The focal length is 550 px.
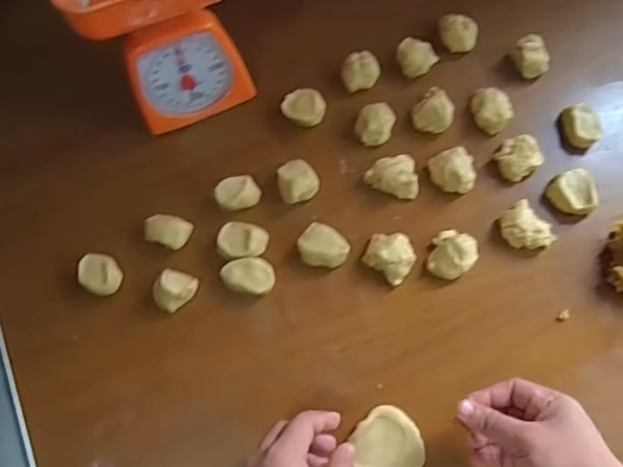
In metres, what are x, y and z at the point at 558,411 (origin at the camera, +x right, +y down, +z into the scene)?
(0.188, 0.135, 0.421)

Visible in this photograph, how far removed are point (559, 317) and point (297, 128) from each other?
325 millimetres

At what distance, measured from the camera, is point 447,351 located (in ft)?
1.719

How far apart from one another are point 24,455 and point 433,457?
1.212ft

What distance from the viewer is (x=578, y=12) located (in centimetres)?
62.0

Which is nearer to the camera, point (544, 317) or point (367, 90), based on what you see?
point (544, 317)

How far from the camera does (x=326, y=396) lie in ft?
1.695

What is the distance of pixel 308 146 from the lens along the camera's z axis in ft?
1.947

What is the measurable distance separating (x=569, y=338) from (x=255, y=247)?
1.015 ft

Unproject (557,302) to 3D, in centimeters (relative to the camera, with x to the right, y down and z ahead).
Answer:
(23.7, 6.6, 53.3)

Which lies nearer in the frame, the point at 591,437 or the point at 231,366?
the point at 591,437

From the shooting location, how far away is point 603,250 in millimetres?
547

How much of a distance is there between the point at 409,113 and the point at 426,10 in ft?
0.454

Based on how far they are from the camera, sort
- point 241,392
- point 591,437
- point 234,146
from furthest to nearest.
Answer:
point 234,146 → point 241,392 → point 591,437

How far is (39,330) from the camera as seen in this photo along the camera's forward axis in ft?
1.769

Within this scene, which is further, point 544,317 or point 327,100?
point 327,100

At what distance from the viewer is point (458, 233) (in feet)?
1.830

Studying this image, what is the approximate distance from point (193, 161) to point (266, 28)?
0.625 feet

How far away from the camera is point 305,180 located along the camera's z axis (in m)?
0.560

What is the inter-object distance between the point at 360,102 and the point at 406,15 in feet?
0.432

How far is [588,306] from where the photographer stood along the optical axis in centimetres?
53.3

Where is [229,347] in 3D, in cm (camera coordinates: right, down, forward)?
(-7.8, 10.9, 52.8)

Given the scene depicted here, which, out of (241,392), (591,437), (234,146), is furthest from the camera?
(234,146)
